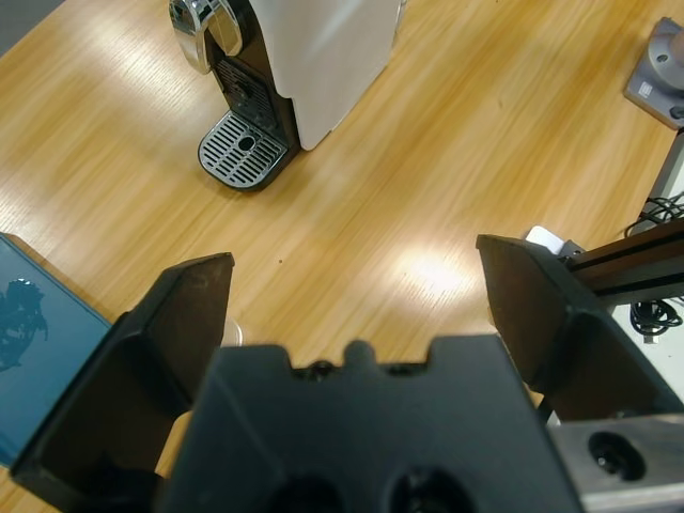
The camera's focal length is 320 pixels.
Looking at this photo, what's the depth of the spot at (x=529, y=345)? No need to be exact. 3 inches.
How far does the camera sit from the spot at (x=51, y=332)? No need to be exact. 13 inches.
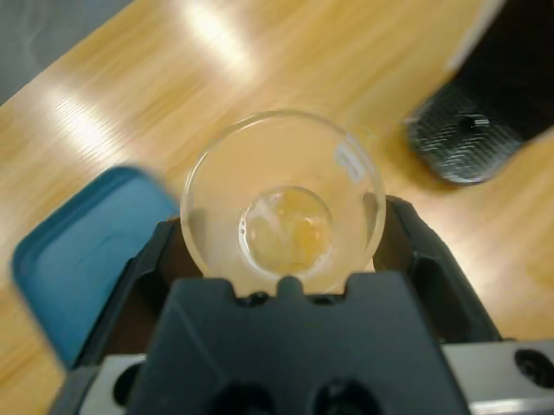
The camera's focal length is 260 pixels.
Looking at this photo, what's the depth of the spot at (x=196, y=156)? No need to be exact. 10 inches.
How far does the camera sit from the spot at (x=38, y=90)? No need to be exact. 11 inches.
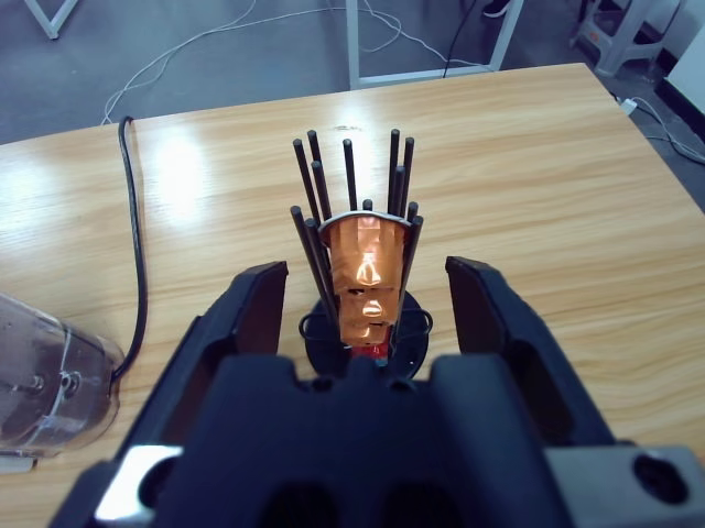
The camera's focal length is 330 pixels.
Looking at this photo, what's the depth of the spot at (x=304, y=308)? No need to be exact. 12 inches.
How far does the camera sit from the spot at (x=435, y=267)? No need to be exact. 13 inches.
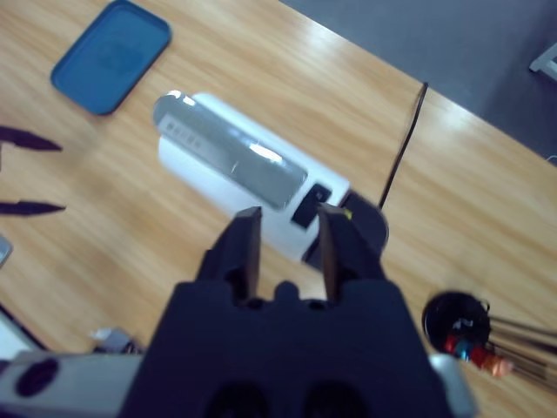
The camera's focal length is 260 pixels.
Looking at this photo, what's the depth of the spot at (x=425, y=273)? No need to be exact. 18 inches.
How far does the camera sit from the spot at (x=90, y=149)? No need to be exact. 19 inches.
